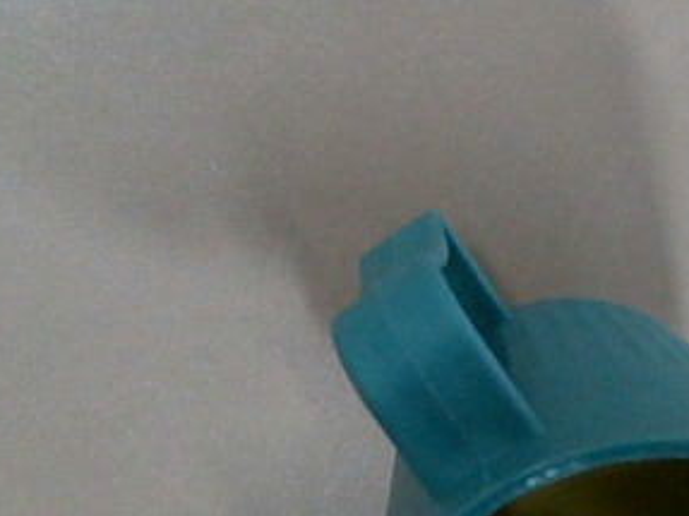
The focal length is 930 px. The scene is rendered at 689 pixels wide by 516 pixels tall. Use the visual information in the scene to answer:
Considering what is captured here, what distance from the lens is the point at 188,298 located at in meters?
0.212

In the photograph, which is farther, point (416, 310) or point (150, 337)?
point (150, 337)

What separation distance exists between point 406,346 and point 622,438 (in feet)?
0.099

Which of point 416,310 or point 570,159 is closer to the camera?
point 416,310

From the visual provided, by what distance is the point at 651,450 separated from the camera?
4.45 inches

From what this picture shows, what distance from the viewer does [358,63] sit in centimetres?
20.4

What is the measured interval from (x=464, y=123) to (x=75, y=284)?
0.304ft

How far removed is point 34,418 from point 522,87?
0.434 ft

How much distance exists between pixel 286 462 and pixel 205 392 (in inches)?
1.02

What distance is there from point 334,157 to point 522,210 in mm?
45

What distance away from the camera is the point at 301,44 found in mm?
202

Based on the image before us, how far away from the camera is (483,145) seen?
0.686 feet

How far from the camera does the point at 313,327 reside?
214 mm

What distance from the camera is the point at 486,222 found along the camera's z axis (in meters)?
0.212

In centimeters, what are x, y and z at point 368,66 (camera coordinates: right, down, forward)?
(0.6, -4.2, 20.4)

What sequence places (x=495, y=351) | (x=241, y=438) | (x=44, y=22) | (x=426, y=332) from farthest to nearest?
1. (x=241, y=438)
2. (x=44, y=22)
3. (x=495, y=351)
4. (x=426, y=332)

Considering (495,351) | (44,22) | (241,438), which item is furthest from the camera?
(241,438)

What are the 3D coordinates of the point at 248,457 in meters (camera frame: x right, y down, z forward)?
(-0.022, 0.047, 0.222)

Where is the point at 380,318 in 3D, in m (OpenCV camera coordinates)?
(0.005, 0.008, 0.124)

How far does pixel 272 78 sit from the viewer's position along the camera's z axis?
0.667ft

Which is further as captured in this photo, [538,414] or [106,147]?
[106,147]

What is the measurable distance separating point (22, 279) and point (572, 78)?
129mm

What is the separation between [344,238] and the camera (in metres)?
0.212
